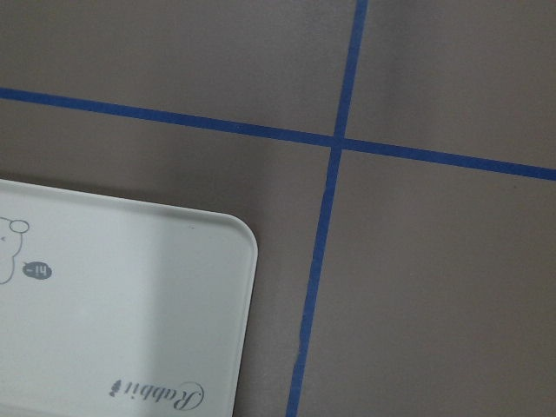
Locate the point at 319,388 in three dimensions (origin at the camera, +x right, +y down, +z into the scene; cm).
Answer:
(3.9, 17.1, 37.8)

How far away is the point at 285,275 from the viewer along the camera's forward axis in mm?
377

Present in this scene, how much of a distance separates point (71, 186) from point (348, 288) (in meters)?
0.277

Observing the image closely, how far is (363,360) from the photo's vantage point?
378 millimetres

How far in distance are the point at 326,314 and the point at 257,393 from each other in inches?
3.91

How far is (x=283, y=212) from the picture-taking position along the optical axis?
0.377 metres

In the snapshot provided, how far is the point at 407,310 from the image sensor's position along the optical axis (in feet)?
1.242

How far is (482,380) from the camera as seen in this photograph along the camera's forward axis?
379 millimetres

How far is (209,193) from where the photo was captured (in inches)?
14.77

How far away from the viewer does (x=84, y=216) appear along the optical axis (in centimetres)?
37.2

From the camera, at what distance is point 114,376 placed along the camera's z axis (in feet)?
1.222

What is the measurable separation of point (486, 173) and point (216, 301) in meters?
0.281

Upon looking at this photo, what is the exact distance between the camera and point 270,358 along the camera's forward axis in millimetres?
377

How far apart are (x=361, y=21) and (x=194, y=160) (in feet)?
0.671

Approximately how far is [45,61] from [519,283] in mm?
492

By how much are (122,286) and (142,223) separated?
0.061m

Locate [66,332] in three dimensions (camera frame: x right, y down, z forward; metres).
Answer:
(-0.197, 0.116, 0.372)

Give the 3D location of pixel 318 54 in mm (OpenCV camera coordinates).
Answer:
(38, -144, 376)
